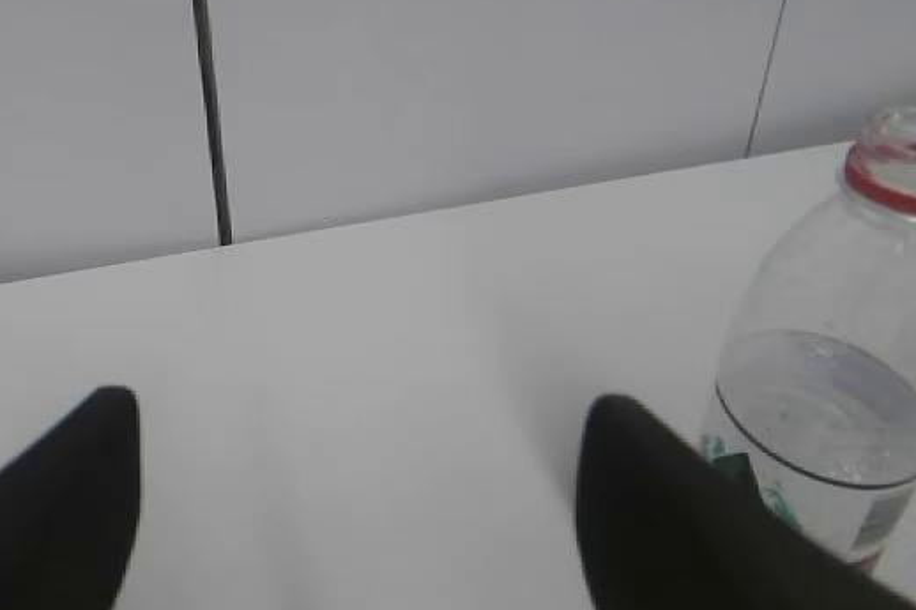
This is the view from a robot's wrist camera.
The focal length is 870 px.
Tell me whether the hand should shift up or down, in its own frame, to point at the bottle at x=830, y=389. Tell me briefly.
Go down.
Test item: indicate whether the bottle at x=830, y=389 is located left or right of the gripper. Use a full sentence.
Relative to my fingers, the bottle at x=830, y=389 is on my right.
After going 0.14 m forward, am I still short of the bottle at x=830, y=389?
nope
